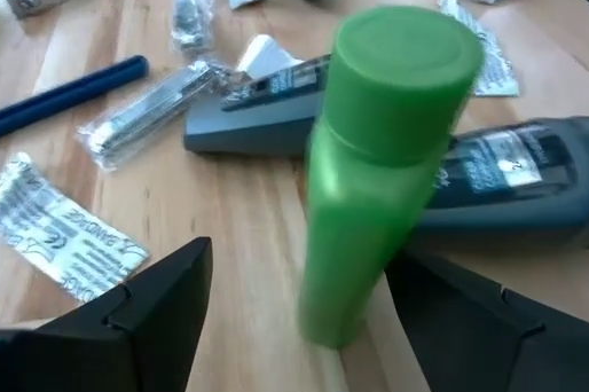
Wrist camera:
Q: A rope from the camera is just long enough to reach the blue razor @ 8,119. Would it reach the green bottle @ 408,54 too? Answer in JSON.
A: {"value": "yes"}
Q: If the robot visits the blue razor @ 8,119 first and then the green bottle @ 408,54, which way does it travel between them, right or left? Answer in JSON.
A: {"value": "right"}
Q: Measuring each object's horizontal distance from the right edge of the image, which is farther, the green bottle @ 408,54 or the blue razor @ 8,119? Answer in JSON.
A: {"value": "the blue razor"}
